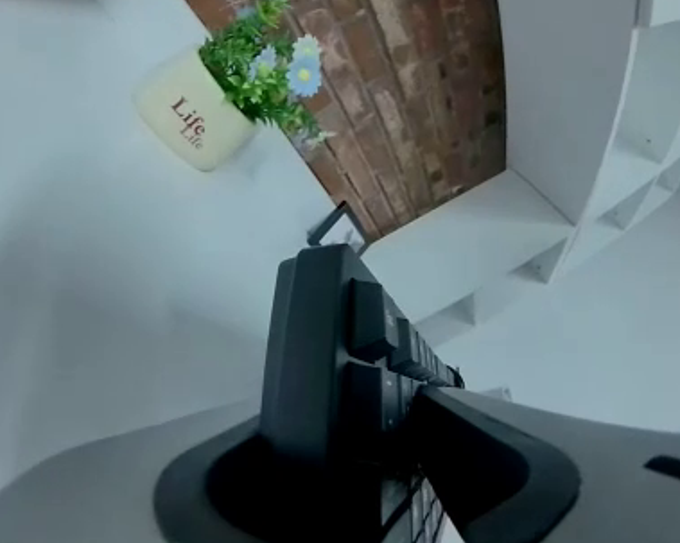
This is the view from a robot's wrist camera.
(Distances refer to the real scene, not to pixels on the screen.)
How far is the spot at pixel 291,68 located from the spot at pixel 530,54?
I get 40.3 cm.
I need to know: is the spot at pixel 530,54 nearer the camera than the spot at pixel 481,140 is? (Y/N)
Y.
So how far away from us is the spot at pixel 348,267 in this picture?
The camera is 8.2 cm from the spot at pixel 348,267.
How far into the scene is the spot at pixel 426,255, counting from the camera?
I'd estimate 56.4 cm.
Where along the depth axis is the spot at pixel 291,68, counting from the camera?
The spot at pixel 291,68 sits about 18.7 cm away.
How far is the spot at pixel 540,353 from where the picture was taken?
78.8 cm, roughly.
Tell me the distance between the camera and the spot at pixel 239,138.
It's 25.8 cm away.
